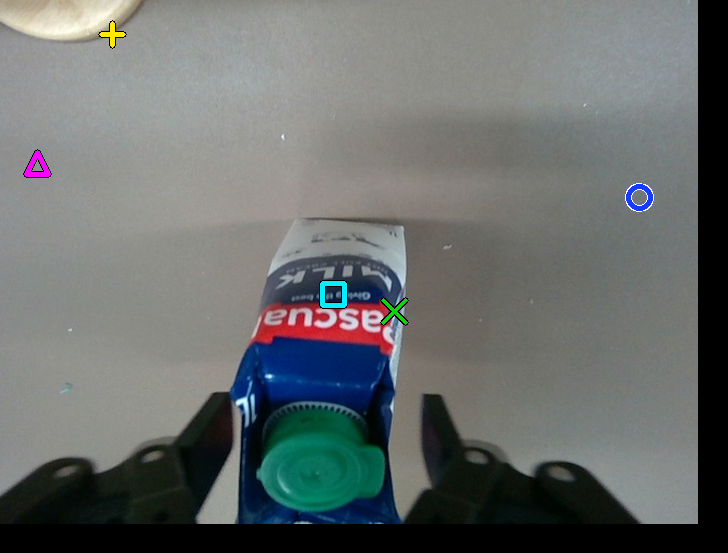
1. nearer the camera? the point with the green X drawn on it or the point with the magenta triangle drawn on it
The point with the green X drawn on it.
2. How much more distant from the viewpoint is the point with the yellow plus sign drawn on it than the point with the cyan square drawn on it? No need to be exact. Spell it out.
Eleven centimetres.
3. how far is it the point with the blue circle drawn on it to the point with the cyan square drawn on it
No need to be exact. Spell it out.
Twenty-five centimetres.
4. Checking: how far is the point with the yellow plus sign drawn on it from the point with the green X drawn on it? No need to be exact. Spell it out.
Twenty-four centimetres.
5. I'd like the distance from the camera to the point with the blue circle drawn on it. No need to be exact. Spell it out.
Twenty-eight centimetres.
